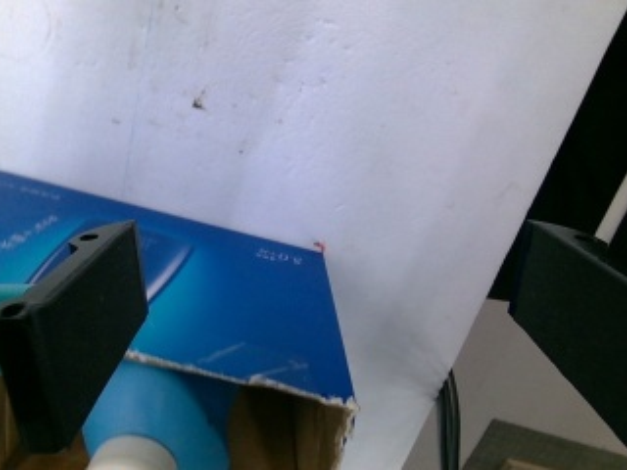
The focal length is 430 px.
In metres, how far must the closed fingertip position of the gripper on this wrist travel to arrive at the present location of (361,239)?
0.219

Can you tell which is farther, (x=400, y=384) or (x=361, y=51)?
(x=400, y=384)

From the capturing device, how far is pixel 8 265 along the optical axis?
18.8 centimetres

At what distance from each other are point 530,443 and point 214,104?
136.3 centimetres

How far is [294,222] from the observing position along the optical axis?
0.320 metres

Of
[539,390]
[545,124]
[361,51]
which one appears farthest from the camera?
[539,390]

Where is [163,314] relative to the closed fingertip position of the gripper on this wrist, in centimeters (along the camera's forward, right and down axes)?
(7.6, -7.2, 2.9)

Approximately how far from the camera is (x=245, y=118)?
0.956ft

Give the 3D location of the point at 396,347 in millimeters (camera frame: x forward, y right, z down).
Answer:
(368, 71, 96)

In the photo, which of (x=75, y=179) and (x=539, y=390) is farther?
(x=539, y=390)

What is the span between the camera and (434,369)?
0.380m

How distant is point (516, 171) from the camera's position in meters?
0.322

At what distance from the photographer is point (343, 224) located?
1.064ft

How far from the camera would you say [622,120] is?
0.378 m

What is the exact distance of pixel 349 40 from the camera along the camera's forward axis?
0.281 meters

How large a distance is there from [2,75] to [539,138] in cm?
37.3

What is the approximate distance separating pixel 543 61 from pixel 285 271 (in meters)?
0.226

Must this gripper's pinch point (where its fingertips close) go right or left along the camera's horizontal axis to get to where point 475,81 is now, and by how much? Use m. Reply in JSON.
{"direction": "right", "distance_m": 0.107}

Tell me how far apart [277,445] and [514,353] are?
1022mm

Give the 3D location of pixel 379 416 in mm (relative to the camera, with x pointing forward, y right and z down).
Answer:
(392, 59, 166)

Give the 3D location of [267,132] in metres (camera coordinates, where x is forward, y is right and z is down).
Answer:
(0.296, -0.033, -0.072)

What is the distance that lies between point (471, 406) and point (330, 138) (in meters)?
1.109

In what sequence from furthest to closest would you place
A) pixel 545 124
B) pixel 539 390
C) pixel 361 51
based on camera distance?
1. pixel 539 390
2. pixel 545 124
3. pixel 361 51

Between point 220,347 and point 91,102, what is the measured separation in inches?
7.93

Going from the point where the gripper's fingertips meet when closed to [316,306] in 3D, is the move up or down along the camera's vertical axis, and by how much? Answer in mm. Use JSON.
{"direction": "down", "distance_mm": 33}

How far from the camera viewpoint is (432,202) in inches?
12.80
